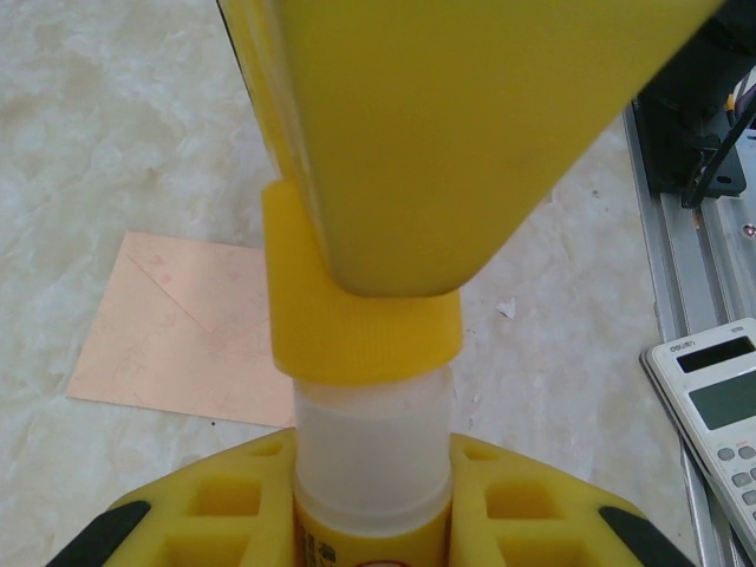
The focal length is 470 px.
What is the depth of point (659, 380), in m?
0.277
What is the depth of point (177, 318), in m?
0.290
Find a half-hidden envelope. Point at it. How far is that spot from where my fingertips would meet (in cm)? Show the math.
Where the fingertips would meet: at (374, 457), depth ~ 9.4 cm
Half-hidden envelope: at (180, 339), depth ~ 28.5 cm
Forward = object depth - fingertip depth = 28.5 - 9.4 = 19.1 cm
Right of the fingertips ~ -11.8 cm
Down from the fingertips ~ -0.2 cm
Distance = sqrt(forward**2 + right**2 + down**2) = sqrt(19.1**2 + (-11.8)**2 + (-0.2)**2) = 22.5 cm
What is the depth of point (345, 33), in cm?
2.9
